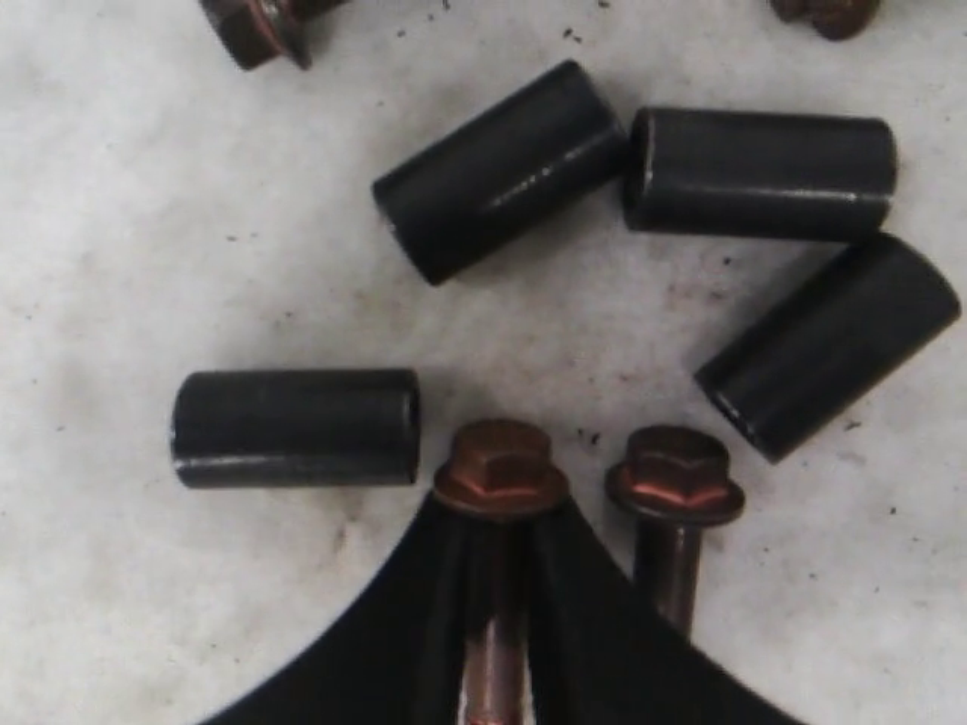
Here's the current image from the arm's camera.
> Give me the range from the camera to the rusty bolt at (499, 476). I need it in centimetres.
10.5
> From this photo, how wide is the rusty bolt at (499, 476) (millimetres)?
18
